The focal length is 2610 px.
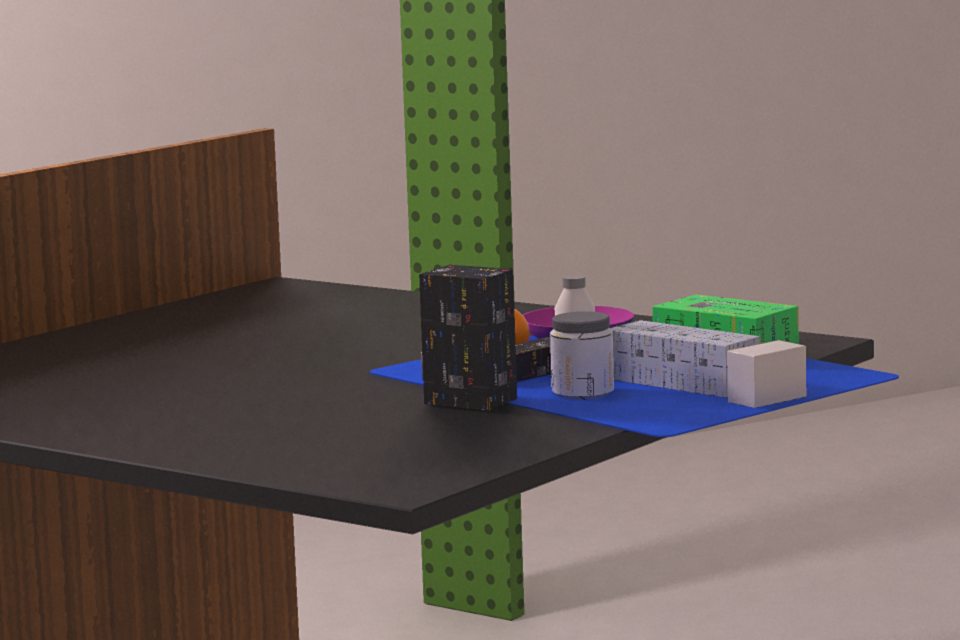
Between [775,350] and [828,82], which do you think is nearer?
[775,350]

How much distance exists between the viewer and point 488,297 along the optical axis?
321.0cm

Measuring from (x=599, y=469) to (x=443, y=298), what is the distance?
9.486ft

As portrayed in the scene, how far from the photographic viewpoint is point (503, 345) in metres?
3.249

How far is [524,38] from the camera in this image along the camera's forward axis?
19.637 feet

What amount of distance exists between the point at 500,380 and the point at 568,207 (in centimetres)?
289.1

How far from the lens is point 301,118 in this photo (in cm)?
572.9

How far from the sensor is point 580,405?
324.2 cm

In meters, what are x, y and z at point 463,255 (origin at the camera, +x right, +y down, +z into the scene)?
(-0.031, -0.121, 4.881)

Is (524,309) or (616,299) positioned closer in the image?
(524,309)

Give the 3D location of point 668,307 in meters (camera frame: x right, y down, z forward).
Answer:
(0.253, -0.017, 3.500)

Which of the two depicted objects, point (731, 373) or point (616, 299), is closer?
point (731, 373)

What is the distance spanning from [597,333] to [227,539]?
3.738 feet

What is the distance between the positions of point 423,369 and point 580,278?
0.254 meters

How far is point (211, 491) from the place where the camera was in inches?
116.89

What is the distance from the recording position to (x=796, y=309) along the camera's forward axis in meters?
3.477

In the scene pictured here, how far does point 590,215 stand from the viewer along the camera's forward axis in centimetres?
614.9
